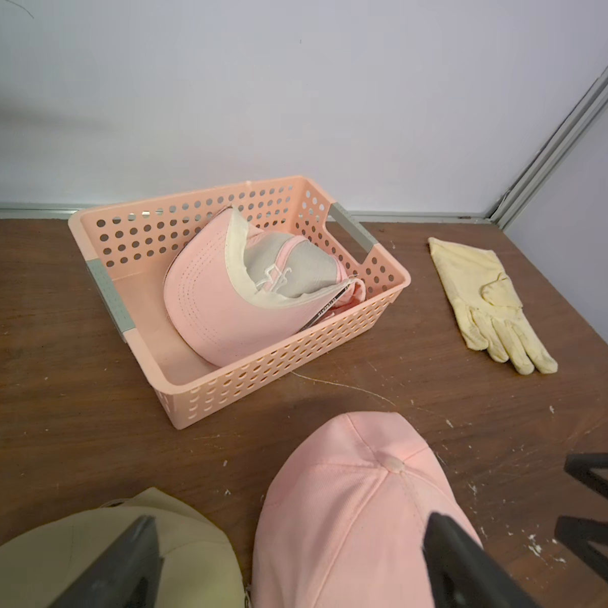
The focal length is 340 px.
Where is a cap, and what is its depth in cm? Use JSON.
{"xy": [358, 488], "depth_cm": 20.5}
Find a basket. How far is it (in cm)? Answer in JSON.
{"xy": [132, 237], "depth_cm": 37.0}
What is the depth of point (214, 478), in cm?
29.2
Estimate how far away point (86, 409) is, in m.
0.299
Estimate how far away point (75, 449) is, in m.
0.278
